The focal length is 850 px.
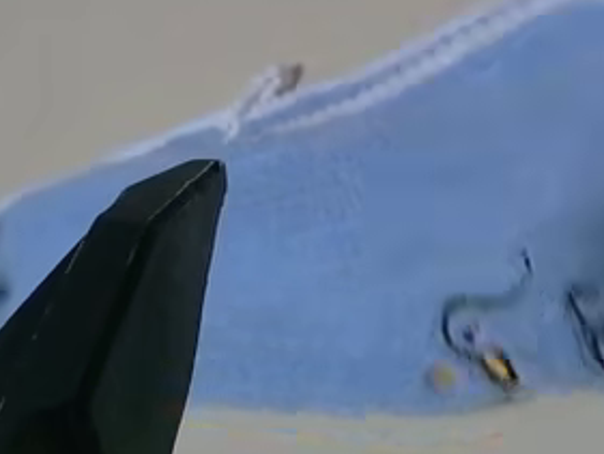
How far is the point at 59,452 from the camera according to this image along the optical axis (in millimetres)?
79

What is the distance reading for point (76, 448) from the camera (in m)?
0.08

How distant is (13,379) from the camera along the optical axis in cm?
8.1

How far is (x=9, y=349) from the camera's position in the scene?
0.09 metres

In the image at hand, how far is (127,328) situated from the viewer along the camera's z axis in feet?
0.29

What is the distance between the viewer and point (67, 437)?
0.08 m
